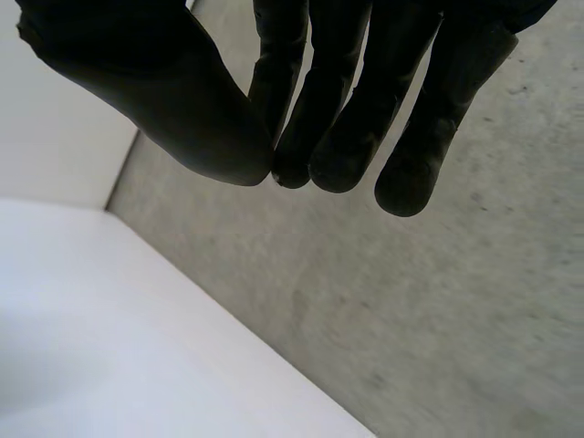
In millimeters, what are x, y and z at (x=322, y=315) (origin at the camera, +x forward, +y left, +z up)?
(636, -60, -176)

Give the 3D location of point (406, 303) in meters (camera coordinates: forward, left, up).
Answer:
(0.571, -0.187, -0.139)

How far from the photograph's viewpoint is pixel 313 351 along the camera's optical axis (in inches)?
25.02

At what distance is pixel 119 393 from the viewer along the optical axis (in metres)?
0.408

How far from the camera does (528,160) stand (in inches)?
20.17

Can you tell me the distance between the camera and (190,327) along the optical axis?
613 mm

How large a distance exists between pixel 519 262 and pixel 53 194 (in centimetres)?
93.3

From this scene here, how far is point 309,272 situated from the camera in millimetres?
657

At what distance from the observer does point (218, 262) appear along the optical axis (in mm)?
758

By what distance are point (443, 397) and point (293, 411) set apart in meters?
0.224

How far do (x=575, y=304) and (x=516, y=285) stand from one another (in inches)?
2.68

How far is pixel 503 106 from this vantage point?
1.757ft

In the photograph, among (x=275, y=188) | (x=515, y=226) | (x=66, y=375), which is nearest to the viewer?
(x=66, y=375)

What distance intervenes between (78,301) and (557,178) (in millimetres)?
707

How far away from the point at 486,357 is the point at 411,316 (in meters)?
0.114

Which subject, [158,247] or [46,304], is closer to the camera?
[46,304]

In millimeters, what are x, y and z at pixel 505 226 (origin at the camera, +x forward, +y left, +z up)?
(517, -315, -16)

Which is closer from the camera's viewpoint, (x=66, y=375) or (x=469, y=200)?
(x=66, y=375)

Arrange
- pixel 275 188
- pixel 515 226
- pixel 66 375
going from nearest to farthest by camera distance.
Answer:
pixel 66 375 < pixel 515 226 < pixel 275 188

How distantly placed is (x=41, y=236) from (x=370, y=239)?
59.2cm

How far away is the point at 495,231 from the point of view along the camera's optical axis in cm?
52.3

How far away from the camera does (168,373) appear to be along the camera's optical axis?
478 millimetres

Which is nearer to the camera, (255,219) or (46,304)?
(46,304)
